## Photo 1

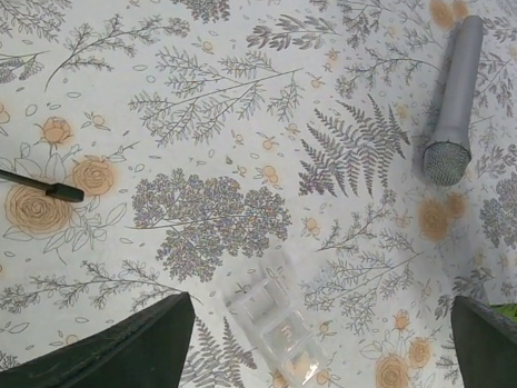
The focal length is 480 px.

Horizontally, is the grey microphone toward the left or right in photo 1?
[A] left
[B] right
B
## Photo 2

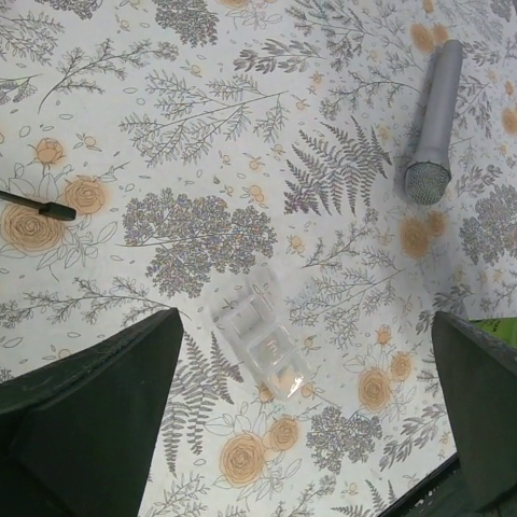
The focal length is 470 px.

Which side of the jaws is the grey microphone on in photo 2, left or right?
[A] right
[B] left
A
